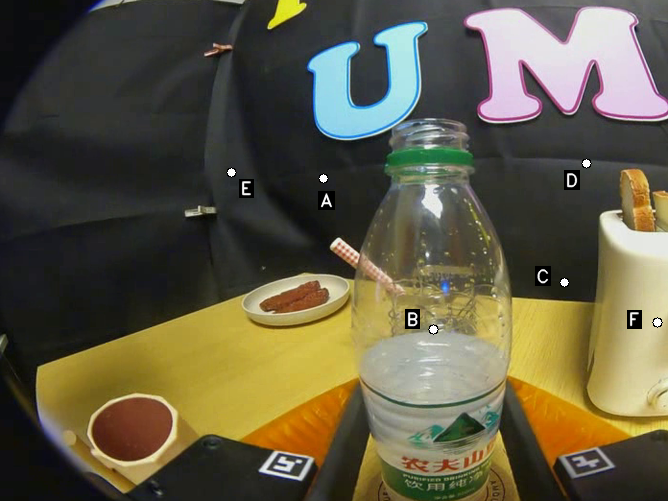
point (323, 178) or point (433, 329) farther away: point (323, 178)
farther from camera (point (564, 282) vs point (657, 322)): point (564, 282)
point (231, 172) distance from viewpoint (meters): 1.02
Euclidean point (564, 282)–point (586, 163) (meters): 0.23
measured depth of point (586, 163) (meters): 0.35
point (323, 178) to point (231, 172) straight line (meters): 0.44
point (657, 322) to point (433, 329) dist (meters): 0.14
